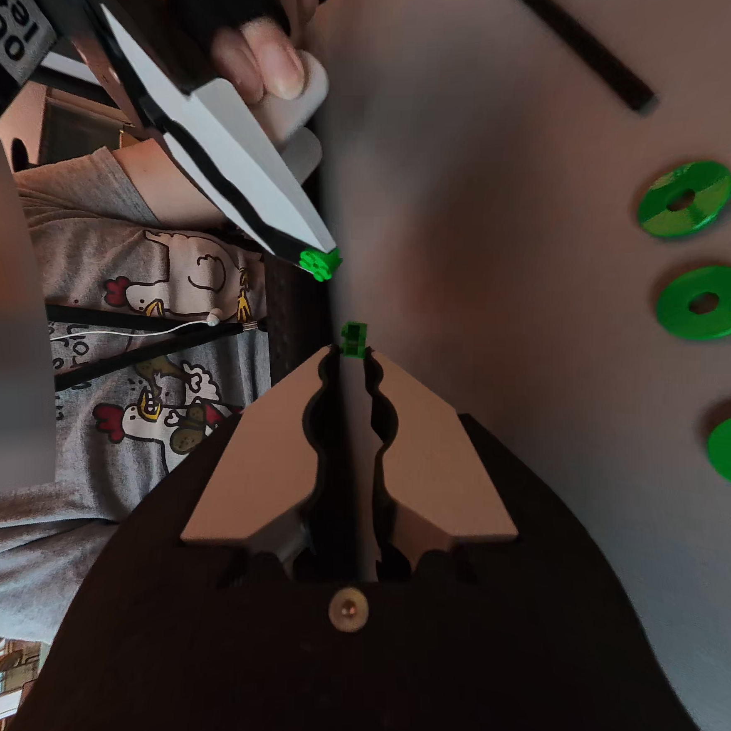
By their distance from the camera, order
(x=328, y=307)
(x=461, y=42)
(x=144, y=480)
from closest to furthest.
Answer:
(x=461, y=42), (x=328, y=307), (x=144, y=480)

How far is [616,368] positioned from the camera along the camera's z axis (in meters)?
0.092

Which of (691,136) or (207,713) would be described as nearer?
(207,713)

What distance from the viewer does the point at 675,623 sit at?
0.078 m

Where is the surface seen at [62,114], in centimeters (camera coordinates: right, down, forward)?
(-409.4, -336.6, 450.3)

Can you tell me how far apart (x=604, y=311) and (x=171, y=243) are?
38.9 cm

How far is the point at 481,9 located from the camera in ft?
0.449

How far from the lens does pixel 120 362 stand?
0.927ft

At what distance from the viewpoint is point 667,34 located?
8.7 centimetres

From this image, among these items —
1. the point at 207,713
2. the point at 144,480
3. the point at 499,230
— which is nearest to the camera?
the point at 207,713

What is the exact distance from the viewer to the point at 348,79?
22.7 cm

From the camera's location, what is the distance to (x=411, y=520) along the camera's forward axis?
0.067 m

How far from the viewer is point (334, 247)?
0.453 feet

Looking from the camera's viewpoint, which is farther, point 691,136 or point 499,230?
point 499,230

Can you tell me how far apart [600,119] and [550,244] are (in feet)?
0.110

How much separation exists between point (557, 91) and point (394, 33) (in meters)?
0.127

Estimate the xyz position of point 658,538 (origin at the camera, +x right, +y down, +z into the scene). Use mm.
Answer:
(70, 42, 82)

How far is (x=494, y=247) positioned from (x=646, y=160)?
4.5 cm

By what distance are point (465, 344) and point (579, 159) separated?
6.5cm

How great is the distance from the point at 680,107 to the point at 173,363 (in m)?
0.351

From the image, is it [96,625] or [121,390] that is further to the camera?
[121,390]

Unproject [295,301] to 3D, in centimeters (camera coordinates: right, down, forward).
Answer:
(-4.9, -4.3, 23.0)

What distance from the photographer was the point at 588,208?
0.100 meters
